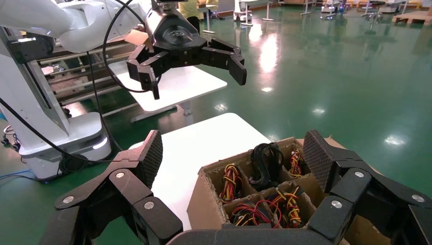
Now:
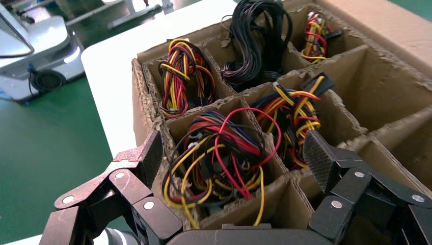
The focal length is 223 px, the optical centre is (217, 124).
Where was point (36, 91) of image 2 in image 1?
[61, 172]
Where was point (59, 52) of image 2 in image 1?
[91, 140]
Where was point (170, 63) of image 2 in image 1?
[227, 176]
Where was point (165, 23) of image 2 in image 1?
[192, 131]
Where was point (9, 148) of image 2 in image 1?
[20, 226]
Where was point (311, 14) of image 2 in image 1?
[292, 152]
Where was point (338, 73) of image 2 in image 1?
[308, 184]
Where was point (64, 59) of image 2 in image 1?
[93, 146]
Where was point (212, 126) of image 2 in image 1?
[249, 208]
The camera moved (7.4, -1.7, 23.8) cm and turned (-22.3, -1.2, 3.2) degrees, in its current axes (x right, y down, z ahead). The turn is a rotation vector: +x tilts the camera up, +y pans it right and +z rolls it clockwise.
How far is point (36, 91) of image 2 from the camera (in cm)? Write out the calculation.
Match in image 1: (61, 172)
Lens distortion: small
Without the rotation = (61, 172) rotated by (22.3, 1.2, -3.2) degrees = (70, 92)
Parallax in x = 70 - 36 = 34 px
Pixels from centre = 70 - 217 = -147 px
Depth = (focal length × move right - pixels from centre × move ahead) / parallax = (223 × 7.4 - (-147) × 23.8) / 34 = (1650.2 - (-3498.6)) / 34 = 5148.8 / 34 = 151.4 cm
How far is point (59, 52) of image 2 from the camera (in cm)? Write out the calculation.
Match in image 1: (91, 140)
Lens distortion: small
Without the rotation = (91, 140) rotated by (22.3, 1.2, -3.2) degrees = (90, 58)
Parallax in x = 90 - 59 = 31 px
Pixels from centre = 90 - 217 = -127 px
Depth = (focal length × move right - pixels from centre × move ahead) / parallax = (223 × 7.4 - (-127) × 23.8) / 31 = (1650.2 - (-3022.6)) / 31 = 4672.8 / 31 = 150.7 cm
